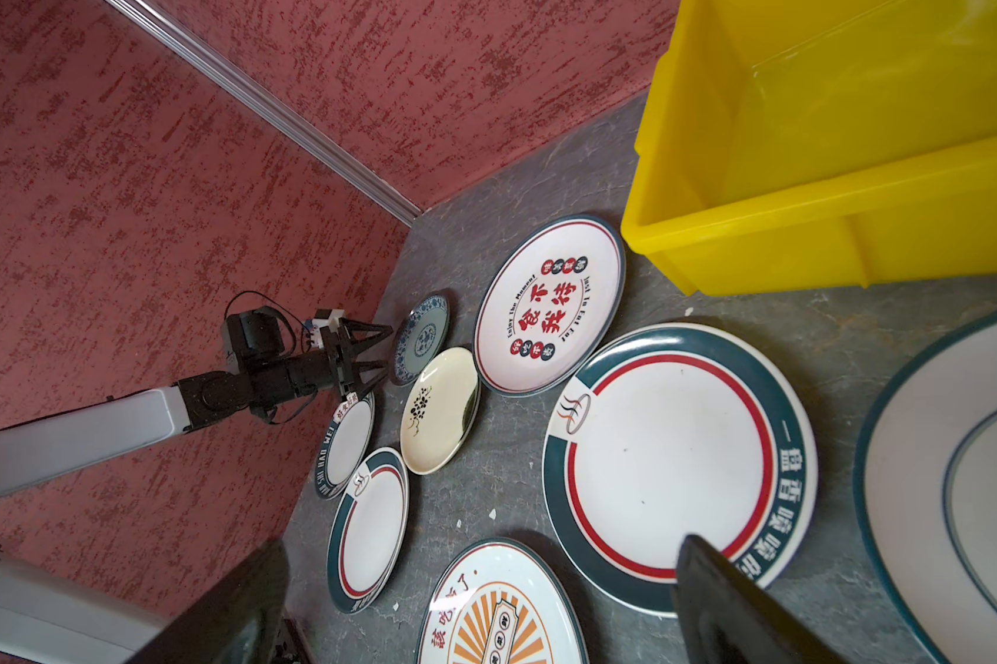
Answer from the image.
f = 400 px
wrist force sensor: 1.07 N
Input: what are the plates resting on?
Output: The plates are resting on a grey, stone-patterned surface.
Input: Give me the fingertip distance to the blue-ringed plate near 927,470. In cm, please. Round it.
Output: About 22 cm.
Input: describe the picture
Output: A tilted wrist-camera view shows assorted decorated plates spread on a grey surface beside a yellow bin, with another robot arm reaching in from the left in front of red textured walls.
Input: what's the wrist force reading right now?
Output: 1.07 N
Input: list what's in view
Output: Several decorated plates, a yellow plastic bin, a robot arm with a gripper, red textured walls and a grey surface.
